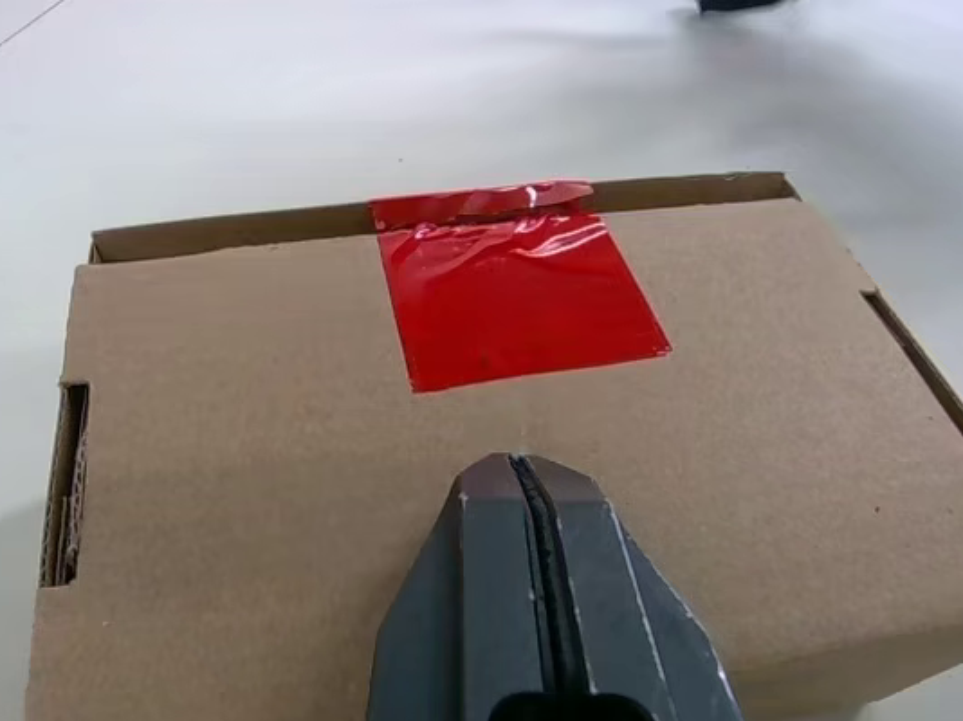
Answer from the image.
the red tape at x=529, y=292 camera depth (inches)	5.0
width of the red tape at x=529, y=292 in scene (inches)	1.7
